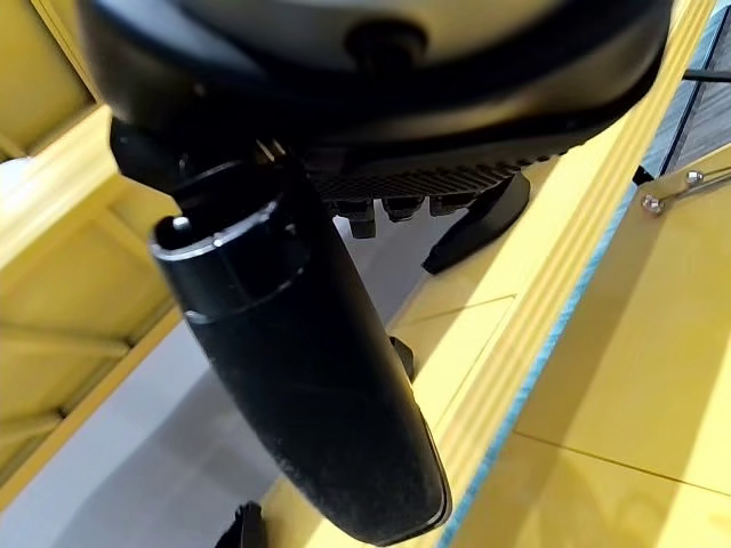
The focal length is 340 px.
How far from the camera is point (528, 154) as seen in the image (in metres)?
0.061

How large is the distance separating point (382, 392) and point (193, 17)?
0.067 metres

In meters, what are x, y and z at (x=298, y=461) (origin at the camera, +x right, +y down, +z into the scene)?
(-0.014, 0.038, 0.073)

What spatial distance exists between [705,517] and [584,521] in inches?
6.60

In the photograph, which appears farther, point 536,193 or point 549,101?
point 536,193

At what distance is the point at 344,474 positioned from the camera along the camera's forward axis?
2.97 inches

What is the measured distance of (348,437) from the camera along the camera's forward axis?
0.235 feet

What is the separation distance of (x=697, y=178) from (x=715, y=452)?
662mm

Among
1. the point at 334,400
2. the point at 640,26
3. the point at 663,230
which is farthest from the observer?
the point at 663,230

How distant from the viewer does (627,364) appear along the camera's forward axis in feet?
2.177

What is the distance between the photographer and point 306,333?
6.2cm

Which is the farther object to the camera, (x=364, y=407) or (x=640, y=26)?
(x=364, y=407)

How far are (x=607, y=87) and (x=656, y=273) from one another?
92.5 cm

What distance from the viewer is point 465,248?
570 mm

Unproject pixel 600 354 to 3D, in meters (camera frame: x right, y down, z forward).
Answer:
(0.499, 0.154, 0.736)

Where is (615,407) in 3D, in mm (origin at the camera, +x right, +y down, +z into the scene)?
(452, 226, 626)

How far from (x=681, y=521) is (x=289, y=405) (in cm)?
62.3

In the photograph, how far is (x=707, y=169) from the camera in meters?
0.799

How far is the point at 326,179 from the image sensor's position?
0.216 ft

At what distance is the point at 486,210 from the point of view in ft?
1.769

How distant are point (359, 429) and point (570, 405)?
0.796m

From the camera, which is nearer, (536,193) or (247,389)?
(247,389)

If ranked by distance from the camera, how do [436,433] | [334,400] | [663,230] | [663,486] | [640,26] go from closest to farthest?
[640,26] → [334,400] → [436,433] → [663,486] → [663,230]
